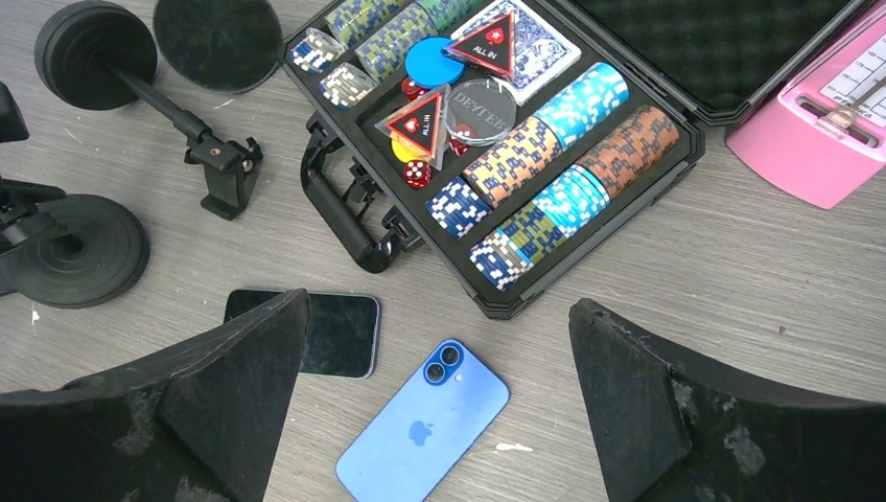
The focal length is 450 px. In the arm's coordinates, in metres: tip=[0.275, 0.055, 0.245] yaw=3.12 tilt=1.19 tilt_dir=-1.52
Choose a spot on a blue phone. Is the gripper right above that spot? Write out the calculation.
Blue phone: pixel (447, 403)
Where the gripper would land: (493, 355)
Error right in the picture: about -0.037 m
Error up in the picture: about -0.037 m
Picture right, in the arm's axes = (cos(yaw), sin(yaw)) = (cos(3.12), sin(3.12)) = (-1.000, 0.022)
Picture up, in the arm's axes = (-sin(yaw), cos(yaw)) = (-0.022, -1.000)
Move = error right * picture right + error up * picture up = -0.037 * (-1.000, 0.022) + (-0.037) * (-0.022, -1.000) = (0.038, 0.036) m
Target = tip + move = (0.275, 0.055) + (0.038, 0.036) = (0.313, 0.091) m
Length of the move = sqrt(0.038^2 + 0.036^2) = 0.052 m
Lined up (within 0.02 m)? 0.052 >= 0.02, so no
